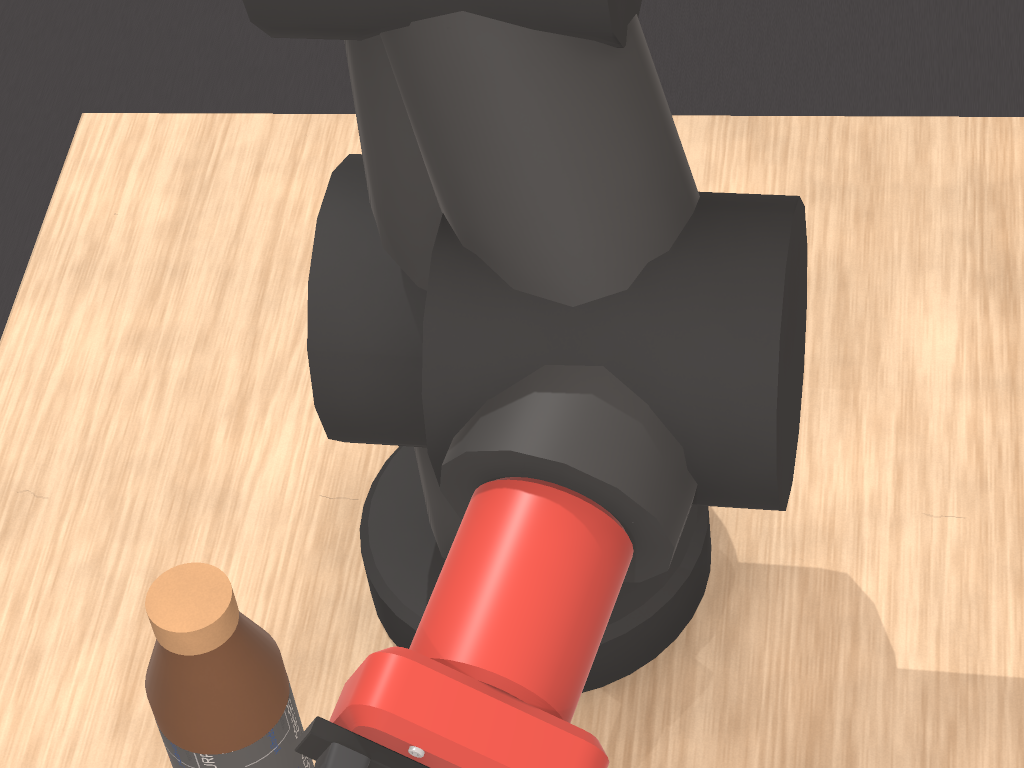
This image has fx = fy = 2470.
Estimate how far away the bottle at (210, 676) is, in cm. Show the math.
Actual span ~ 4.8 cm
Edges: (147, 695), (281, 656)
Span in the image = sqrt((281 - 147)**2 + (695 - 656)**2) = 140 px
Depth = focal length * actual span / span in the image = 2470 * 4.8 / 140 = 84.7 cm
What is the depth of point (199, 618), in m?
0.834
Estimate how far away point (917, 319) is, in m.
1.090
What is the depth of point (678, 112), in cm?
210.9
